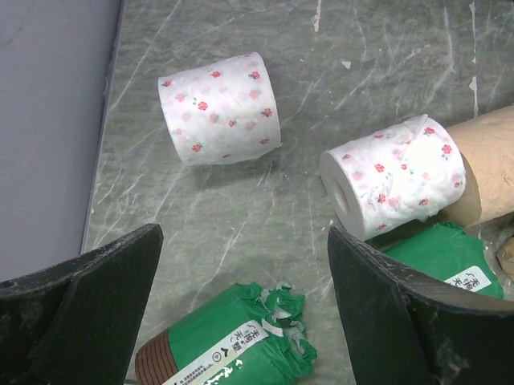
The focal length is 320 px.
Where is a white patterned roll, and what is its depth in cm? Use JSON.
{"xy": [218, 104], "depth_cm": 31.9}
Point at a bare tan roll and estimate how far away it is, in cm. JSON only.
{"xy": [484, 138], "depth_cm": 32.0}
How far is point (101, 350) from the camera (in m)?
0.094
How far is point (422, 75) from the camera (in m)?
0.434
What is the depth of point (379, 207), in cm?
30.9
